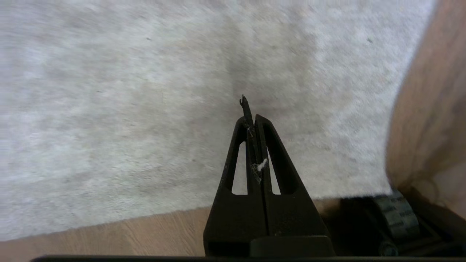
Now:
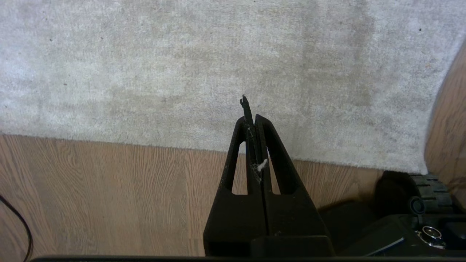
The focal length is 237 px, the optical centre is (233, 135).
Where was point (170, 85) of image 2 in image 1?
[67, 161]
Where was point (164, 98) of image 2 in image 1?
[64, 177]
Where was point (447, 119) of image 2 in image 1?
[404, 124]
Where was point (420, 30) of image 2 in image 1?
[369, 40]
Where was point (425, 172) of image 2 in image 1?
[389, 191]
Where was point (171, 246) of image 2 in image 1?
out of view
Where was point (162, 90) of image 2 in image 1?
[58, 169]
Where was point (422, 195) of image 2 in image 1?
[389, 222]
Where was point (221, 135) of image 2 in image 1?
[156, 198]
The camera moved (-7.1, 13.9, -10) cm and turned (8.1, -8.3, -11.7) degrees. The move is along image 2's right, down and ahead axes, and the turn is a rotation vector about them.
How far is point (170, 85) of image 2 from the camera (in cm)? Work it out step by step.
Match in image 1: (67, 161)
Lens distortion: small
Corrected for the turn = (67, 161) rotated by (-8.1, 8.3, 11.7) degrees = (107, 163)
Parallax in y = 163 - 85 = 78 px
Pixels from centre = 163 - 135 = 28 px
Depth = (focal length * move down - pixels from centre * move ahead) / parallax = (237 * 13.9 - 28 * (-10)) / 78 = (3294.3 - (-280)) / 78 = 3574.3 / 78 = 45.8 cm
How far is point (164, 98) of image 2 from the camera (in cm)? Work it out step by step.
Match in image 1: (64, 177)
Lens distortion: small
Corrected for the turn = (64, 177) rotated by (-8.1, 8.3, 11.7) degrees = (100, 177)
Parallax in y = 177 - 98 = 79 px
Pixels from centre = 177 - 135 = 42 px
Depth = (focal length * move down - pixels from centre * move ahead) / parallax = (237 * 13.9 - 42 * (-10)) / 79 = (3294.3 - (-420)) / 79 = 3714.3 / 79 = 47.0 cm
